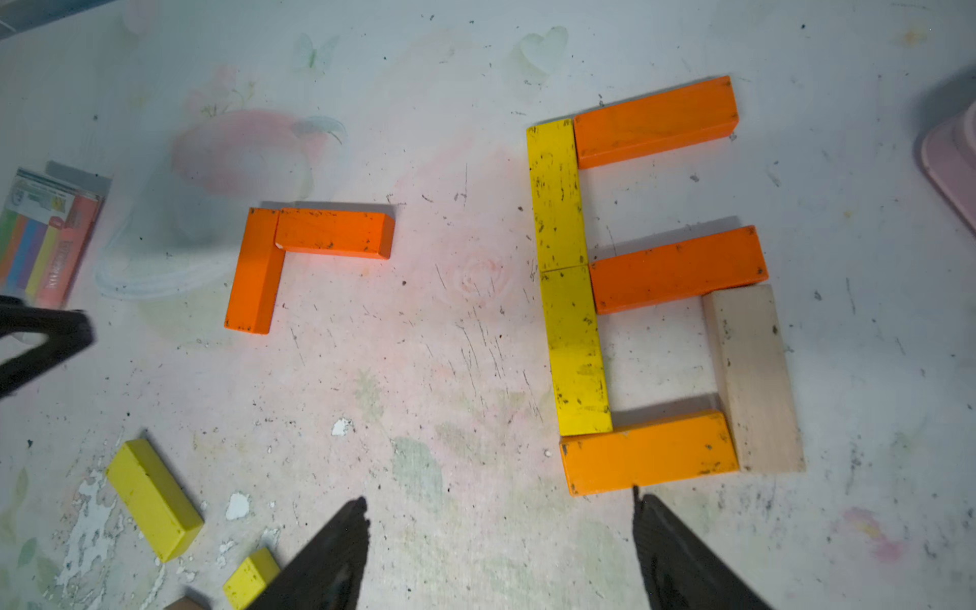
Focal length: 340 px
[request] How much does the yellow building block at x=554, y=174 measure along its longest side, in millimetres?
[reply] It's about 90 mm long.
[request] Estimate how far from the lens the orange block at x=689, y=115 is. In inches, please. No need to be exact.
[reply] Approximately 8 in.
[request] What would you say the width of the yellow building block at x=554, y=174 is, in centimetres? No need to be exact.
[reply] I'd estimate 3 cm.
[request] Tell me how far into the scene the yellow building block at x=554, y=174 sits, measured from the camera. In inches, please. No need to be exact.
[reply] 9 in, roughly.
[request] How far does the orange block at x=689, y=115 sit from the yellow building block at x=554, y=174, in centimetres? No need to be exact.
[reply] Best guess: 8 cm.
